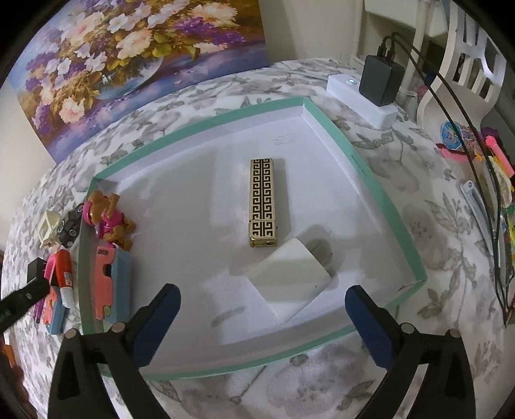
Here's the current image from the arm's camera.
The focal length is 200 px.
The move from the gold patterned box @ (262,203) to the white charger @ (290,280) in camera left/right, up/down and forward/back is 1.7 centimetres to the right, 5.2 centimetres down and 3.7 centimetres back.
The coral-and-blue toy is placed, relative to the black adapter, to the left in this shot.
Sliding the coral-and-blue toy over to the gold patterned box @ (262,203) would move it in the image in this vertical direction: up.
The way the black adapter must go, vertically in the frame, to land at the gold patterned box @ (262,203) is down.
